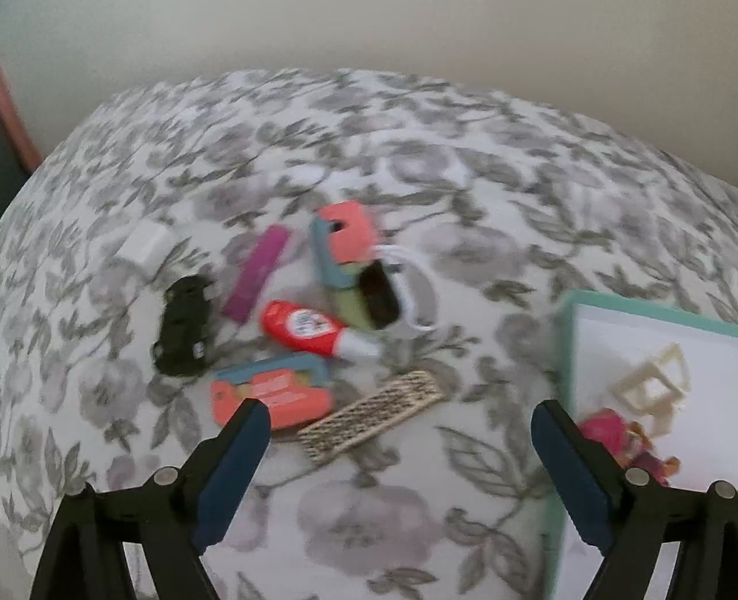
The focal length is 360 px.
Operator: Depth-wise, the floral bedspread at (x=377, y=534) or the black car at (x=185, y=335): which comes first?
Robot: That's the floral bedspread.
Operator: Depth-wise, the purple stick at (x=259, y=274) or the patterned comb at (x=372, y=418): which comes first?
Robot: That's the patterned comb.
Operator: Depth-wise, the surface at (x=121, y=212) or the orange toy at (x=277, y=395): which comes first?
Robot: That's the orange toy at (x=277, y=395).
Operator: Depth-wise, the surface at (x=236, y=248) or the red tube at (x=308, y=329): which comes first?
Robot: That's the red tube at (x=308, y=329).
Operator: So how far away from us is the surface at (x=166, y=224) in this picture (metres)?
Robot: About 0.274 metres from the camera.
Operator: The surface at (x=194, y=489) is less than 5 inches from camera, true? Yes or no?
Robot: Yes.
